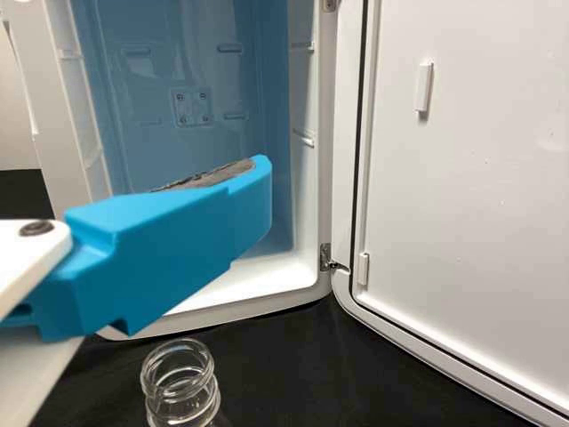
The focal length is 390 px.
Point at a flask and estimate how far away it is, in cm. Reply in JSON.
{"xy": [180, 383], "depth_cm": 19.5}
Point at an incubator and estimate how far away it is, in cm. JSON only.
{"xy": [196, 107], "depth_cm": 50.6}
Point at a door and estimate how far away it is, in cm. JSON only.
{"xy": [462, 178], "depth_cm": 28.7}
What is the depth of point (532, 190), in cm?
25.4
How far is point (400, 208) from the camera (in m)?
0.34
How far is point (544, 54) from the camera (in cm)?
23.0
